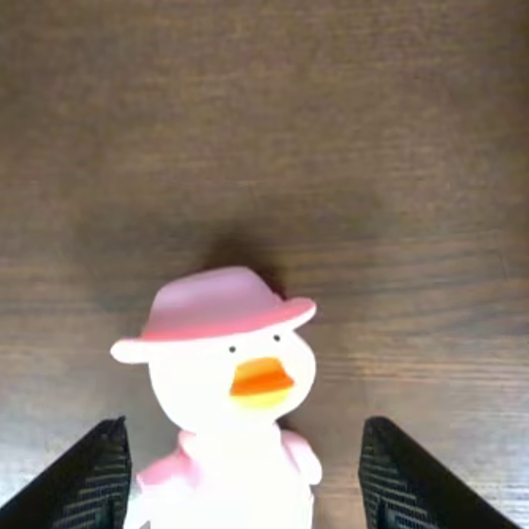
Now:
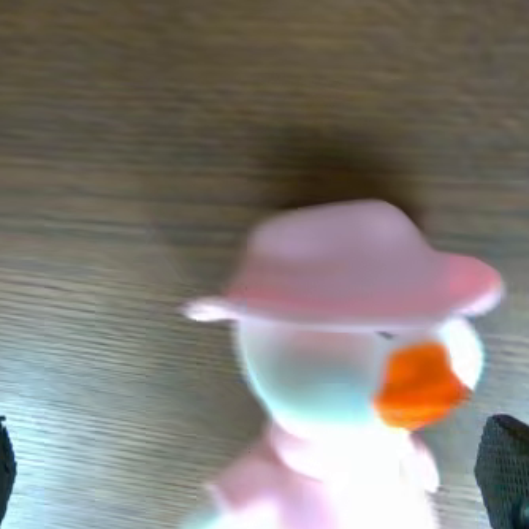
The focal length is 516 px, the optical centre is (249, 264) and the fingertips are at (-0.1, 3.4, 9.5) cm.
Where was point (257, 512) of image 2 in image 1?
[168, 489]
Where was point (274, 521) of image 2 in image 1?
[182, 494]
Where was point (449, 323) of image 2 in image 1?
[281, 341]
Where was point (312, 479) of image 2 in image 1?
[202, 460]
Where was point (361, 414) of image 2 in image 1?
[225, 405]
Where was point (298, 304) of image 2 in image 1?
[178, 339]
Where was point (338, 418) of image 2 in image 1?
[213, 411]
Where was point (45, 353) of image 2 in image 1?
[22, 407]
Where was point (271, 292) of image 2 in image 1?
[162, 333]
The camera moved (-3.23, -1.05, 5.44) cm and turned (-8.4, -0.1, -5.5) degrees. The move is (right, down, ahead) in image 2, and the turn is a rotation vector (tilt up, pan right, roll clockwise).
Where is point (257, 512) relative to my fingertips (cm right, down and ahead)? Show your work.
Match in image 1: (168, 489)
Lens distortion: small
With the camera's turn undone = (168, 489) rotated by (8.4, 0.1, 5.5) degrees = (156, 396)
Parallax in y = 396 - 512 = -116 px
Pixels from centre = 396 - 264 = 132 px
Depth = (focal length * move down - pixels from centre * move ahead) / parallax = (516 * (-1.05) - 132 * 5.44) / (-116) = (-541.8 - 718.08) / (-116) = -1259.88 / (-116) = 10.9 cm
Right of the camera = (x - centre x) * depth / focal length = (257 - 249) * 10.9 / 516 = 0.2 cm
Down from the camera = (y - centre y) * depth / focal length = (512 - 264) * 10.9 / 516 = 5.2 cm
From the fingertips = (right, down, depth) - fingertips = (0.2, 5.2, 10.9) - (-0.1, 3.4, 9.5) = (0.3, 1.8, 1.4) cm
Would the fingertips close on that exact spot? no
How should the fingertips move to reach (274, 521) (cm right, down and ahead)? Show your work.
Match in image 1: (182, 494)
Lens distortion: small
With the camera's turn undone = (182, 494) rotated by (8.4, 0.1, 5.5) degrees = (169, 401)
Parallax in y = 401 - 521 = -120 px
Pixels from centre = 401 - 264 = 137 px
Depth = (focal length * move down - pixels from centre * move ahead) / parallax = (516 * (-1.05) - 137 * 5.44) / (-120) = (-541.8 - 745.28) / (-120) = -1287.08 / (-120) = 10.7 cm
Right of the camera = (x - centre x) * depth / focal length = (274 - 249) * 10.7 / 516 = 0.5 cm
Down from the camera = (y - centre y) * depth / focal length = (521 - 264) * 10.7 / 516 = 5.3 cm
From the fingertips = (right, down, depth) - fingertips = (0.5, 5.3, 10.7) - (-0.1, 3.4, 9.5) = (0.6, 1.9, 1.2) cm
Would the fingertips close on that exact spot? no
